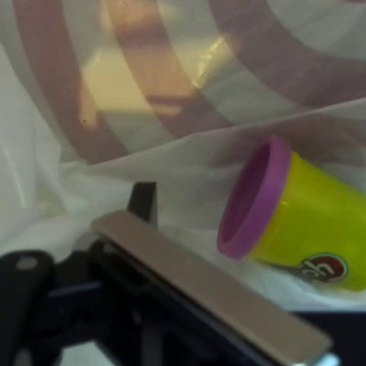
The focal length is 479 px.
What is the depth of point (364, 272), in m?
0.182
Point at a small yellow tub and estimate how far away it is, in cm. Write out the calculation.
Pixel: (328, 223)
Edges: (287, 272), (335, 177)
Apparent size = √((335 − 287)² + (272 − 177)²) = 106 px
Physical size ≈ 4.2 cm
Depth = focal length × physical size / apparent size = 479 × 4.2 / 106 = 19.0 cm
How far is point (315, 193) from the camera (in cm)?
17.9
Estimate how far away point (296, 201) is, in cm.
17.5
